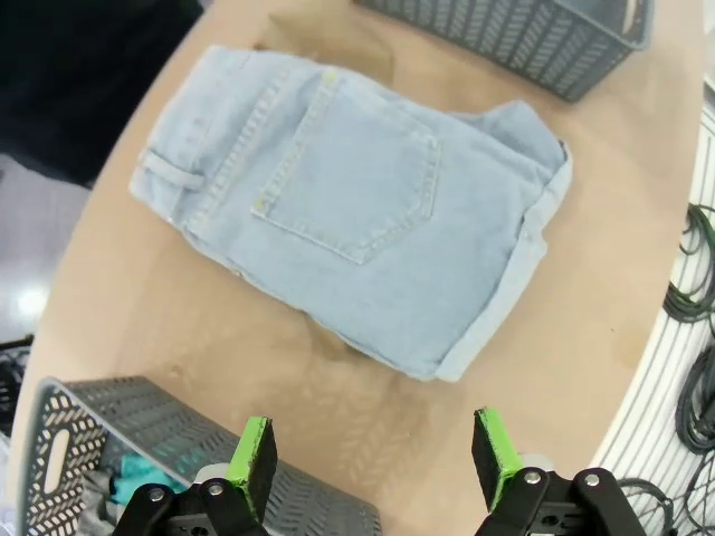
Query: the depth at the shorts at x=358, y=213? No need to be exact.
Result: 296mm
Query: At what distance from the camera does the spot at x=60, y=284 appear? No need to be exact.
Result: 345mm
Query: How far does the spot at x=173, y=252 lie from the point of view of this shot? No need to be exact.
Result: 348mm
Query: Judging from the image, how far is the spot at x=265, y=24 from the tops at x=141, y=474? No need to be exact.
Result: 461mm
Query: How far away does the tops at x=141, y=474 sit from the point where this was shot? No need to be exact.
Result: 317mm
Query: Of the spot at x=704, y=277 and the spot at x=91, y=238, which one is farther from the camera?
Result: The spot at x=704, y=277
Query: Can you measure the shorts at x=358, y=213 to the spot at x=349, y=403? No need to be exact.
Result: 166mm
